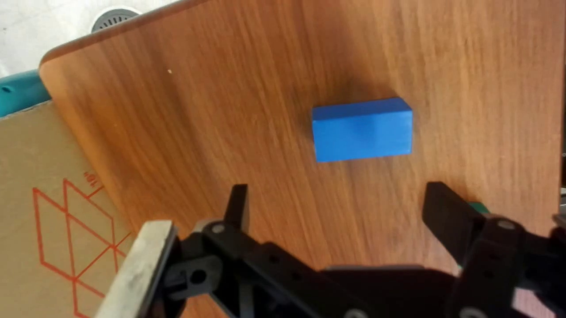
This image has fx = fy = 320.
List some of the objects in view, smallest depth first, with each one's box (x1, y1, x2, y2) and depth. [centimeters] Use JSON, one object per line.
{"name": "blue rectangular block", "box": [313, 98, 413, 162], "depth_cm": 19.4}
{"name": "teal plastic object", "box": [0, 70, 51, 117], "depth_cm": 22.9}
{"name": "brown cardboard box", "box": [0, 102, 134, 318], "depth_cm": 23.7}

